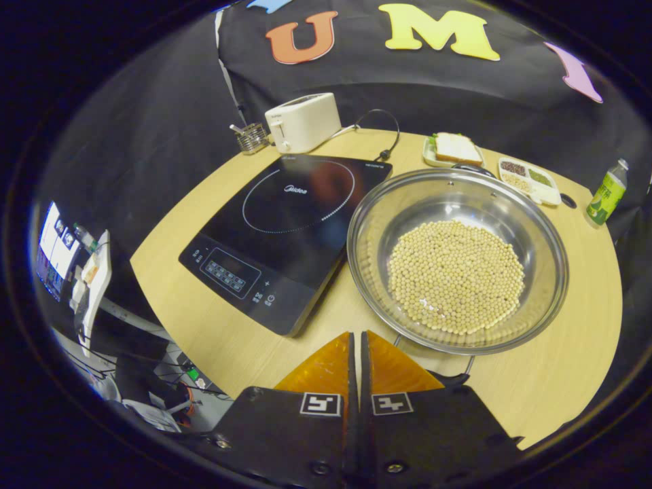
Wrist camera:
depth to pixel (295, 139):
49.7 centimetres.
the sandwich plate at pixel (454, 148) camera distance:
40.0 centimetres.
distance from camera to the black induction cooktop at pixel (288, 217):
31.1 centimetres.
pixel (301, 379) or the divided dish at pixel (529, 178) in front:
Pixel (301, 379).
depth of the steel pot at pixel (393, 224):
29.3 centimetres.
